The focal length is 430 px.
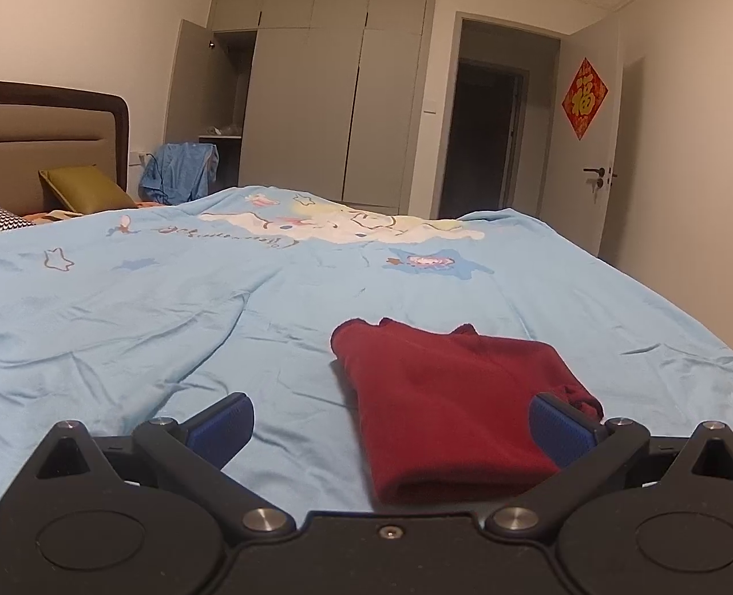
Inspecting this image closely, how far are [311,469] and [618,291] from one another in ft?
2.71

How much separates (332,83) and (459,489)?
3040 mm

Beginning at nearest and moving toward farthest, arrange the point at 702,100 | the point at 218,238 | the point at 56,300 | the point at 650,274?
1. the point at 56,300
2. the point at 218,238
3. the point at 702,100
4. the point at 650,274

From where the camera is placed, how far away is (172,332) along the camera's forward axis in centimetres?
49.4

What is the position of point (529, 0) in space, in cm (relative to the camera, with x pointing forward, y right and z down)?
(246.0, 117.7, -222.7)

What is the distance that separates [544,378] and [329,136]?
282.1 cm

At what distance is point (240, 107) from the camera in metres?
3.45

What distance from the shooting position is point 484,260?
1.08 metres

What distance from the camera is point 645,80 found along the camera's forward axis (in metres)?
2.06

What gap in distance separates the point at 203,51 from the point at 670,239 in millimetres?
3490

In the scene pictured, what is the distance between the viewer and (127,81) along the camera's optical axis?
210.2 cm

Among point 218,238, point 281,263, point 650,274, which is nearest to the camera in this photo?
point 281,263

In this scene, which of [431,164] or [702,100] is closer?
[702,100]

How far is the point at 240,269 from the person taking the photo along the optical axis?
2.644ft

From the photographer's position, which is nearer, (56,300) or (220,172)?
(56,300)

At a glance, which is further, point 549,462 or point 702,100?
point 702,100

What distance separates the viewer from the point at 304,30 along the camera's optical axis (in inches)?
106.39

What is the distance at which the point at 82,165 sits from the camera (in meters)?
1.66

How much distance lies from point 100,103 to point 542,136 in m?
3.77

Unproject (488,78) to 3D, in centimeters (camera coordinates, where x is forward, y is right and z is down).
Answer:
(397.3, 126.0, -232.5)

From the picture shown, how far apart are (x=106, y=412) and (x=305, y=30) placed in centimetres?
316.9

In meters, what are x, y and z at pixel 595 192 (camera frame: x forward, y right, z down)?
(2.191, 1.331, -0.612)

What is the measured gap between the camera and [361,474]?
32.2 centimetres
